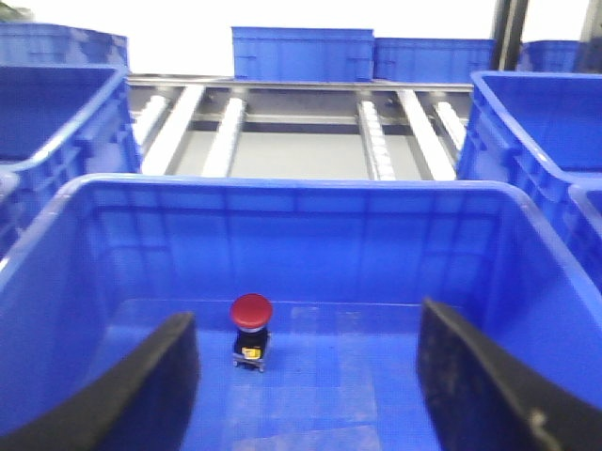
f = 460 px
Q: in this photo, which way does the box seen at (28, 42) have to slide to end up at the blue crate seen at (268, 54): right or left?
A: right
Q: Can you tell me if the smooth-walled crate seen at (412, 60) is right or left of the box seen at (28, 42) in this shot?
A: right
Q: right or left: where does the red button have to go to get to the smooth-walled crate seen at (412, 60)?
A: right
